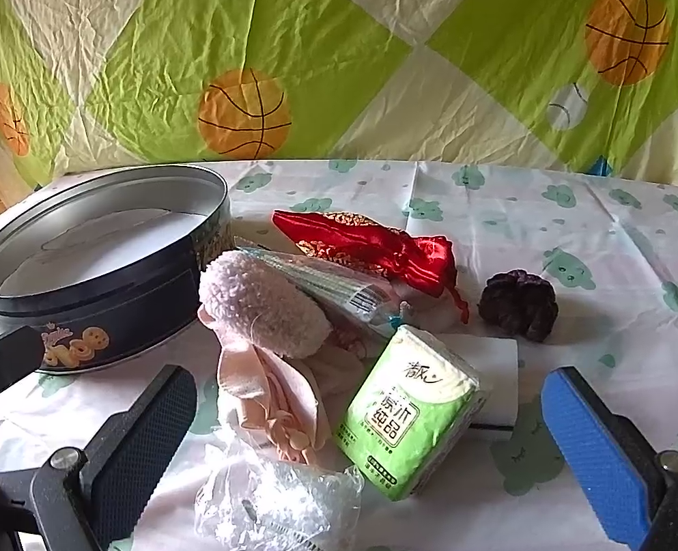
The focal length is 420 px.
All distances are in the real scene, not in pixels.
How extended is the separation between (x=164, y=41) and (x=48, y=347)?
1.534 feet

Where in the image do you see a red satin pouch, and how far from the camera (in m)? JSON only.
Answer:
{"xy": [370, 246], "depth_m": 0.252}

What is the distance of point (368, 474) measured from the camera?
0.176 meters

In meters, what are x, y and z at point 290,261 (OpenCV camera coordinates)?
(-0.029, -0.008, 0.251)

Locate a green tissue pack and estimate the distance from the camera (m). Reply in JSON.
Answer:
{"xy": [407, 416], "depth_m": 0.172}

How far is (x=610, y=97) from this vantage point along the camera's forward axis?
1.455ft

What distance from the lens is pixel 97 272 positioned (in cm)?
36.9

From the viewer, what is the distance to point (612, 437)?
0.070 meters

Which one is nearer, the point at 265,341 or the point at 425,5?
the point at 265,341

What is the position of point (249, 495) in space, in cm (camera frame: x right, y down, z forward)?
(-4.0, 9.6, 16.3)

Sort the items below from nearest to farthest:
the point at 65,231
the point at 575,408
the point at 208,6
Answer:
the point at 575,408 < the point at 65,231 < the point at 208,6

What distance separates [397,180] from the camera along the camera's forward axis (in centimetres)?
51.9

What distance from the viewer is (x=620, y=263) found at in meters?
0.325

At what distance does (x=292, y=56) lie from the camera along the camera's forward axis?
0.495m

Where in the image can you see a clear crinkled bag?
(281, 518)

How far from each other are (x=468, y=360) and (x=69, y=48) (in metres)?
0.742

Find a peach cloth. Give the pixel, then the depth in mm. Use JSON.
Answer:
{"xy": [270, 396], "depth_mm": 197}

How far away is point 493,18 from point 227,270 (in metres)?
0.461

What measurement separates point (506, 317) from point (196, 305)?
22.1 cm

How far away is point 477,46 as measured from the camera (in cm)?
45.8

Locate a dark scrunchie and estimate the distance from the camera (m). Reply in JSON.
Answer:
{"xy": [518, 306], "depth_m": 0.253}

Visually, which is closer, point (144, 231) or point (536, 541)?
point (536, 541)
